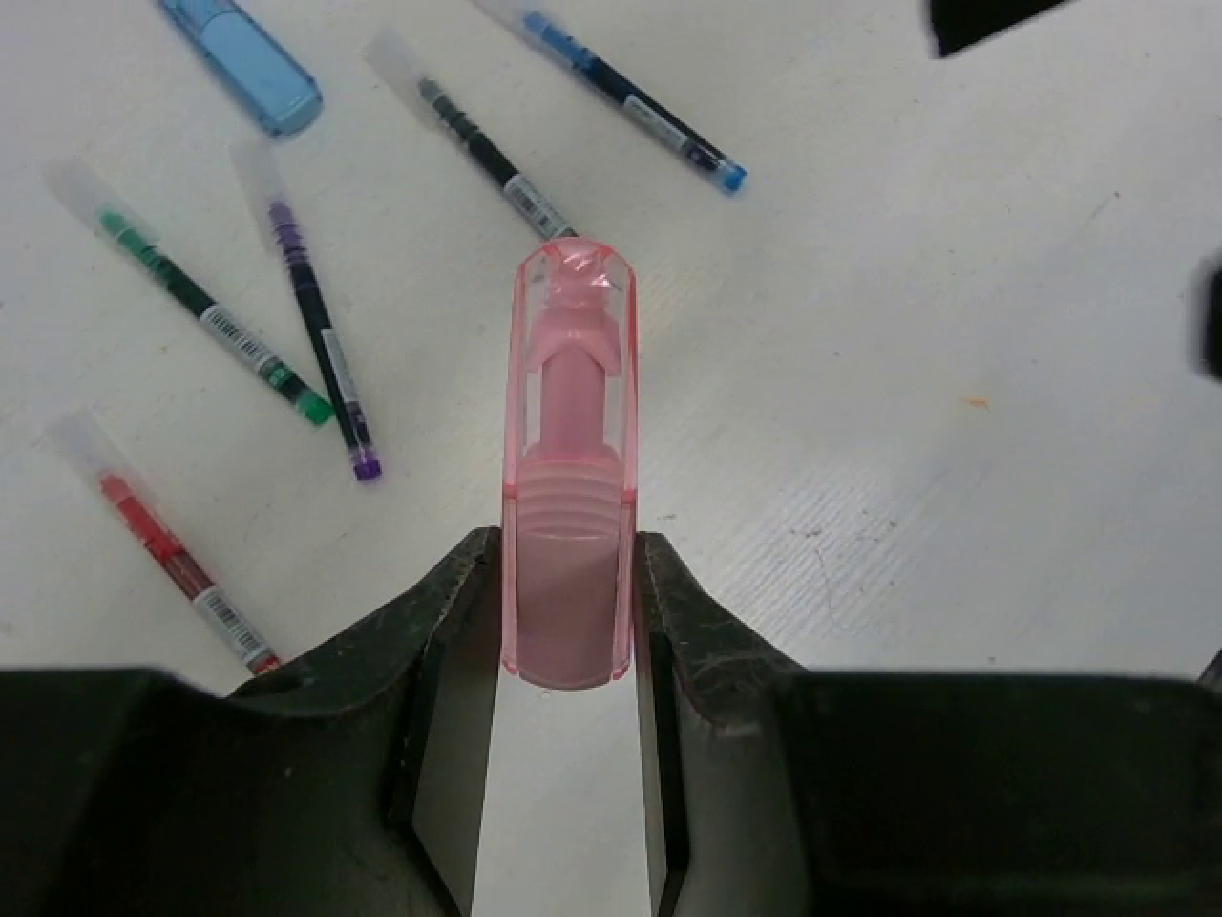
closer to camera: the translucent pink highlighter at pixel (x=569, y=411) or the red pen at pixel (x=79, y=438)? Answer: translucent pink highlighter
what length is the translucent pink highlighter at pixel (x=569, y=411)
Measure in m. Answer: 0.084
What's the distance to the blue pen at pixel (x=659, y=123) from the camera position in m? Answer: 0.306
Can you estimate how wide the translucent pink highlighter at pixel (x=569, y=411) actually is in m? Answer: 0.024
